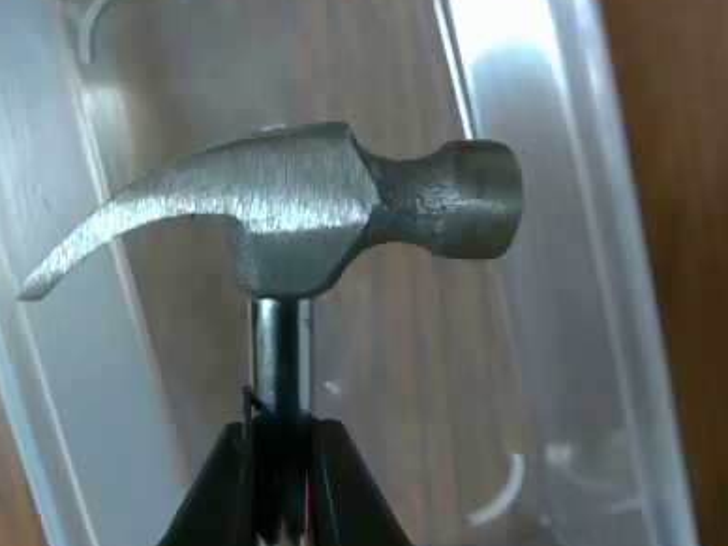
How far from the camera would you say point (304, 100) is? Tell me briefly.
259 millimeters, roughly.
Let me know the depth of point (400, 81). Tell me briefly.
About 261 millimeters.
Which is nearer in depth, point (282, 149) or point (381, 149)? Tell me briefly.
Point (282, 149) is nearer the lens.
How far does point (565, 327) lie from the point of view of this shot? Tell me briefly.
Close to 286 millimeters.
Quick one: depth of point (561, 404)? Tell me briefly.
About 292 millimeters.
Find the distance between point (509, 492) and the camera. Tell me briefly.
Roughly 296 millimeters.
